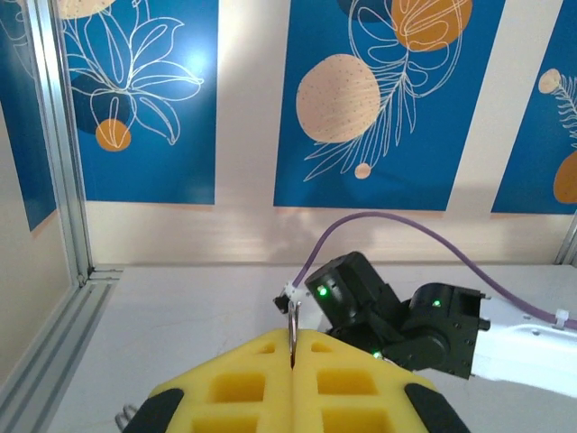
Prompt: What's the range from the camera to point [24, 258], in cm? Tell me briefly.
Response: About 54.4 cm.

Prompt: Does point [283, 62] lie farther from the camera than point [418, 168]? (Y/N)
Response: N

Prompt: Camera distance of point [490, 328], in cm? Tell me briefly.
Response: Around 29.4 cm.

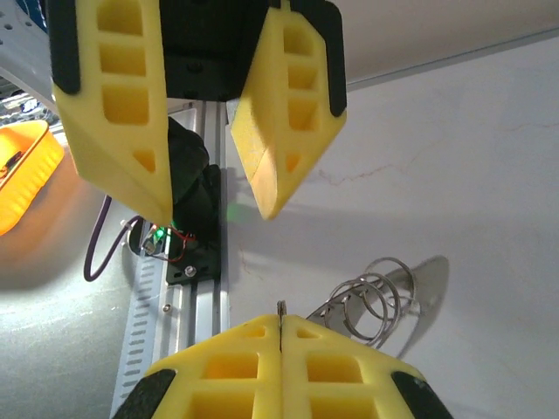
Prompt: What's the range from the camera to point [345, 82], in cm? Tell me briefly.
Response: About 11.1 cm.

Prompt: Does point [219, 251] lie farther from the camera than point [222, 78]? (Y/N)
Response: Y

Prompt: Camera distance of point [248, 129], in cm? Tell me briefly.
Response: Around 12.6 cm.

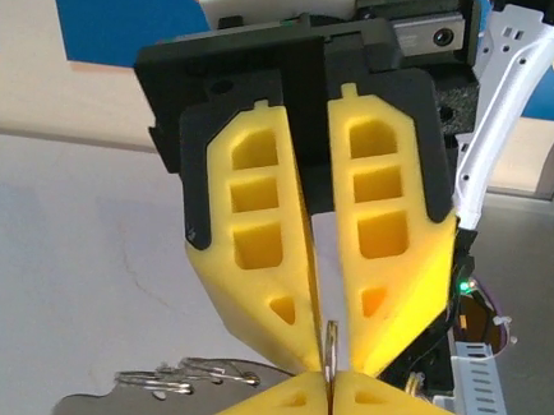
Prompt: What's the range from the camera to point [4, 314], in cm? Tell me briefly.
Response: About 53.9 cm.

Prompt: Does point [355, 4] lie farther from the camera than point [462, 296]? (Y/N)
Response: N

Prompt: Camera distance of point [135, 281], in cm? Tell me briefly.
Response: Around 58.5 cm.

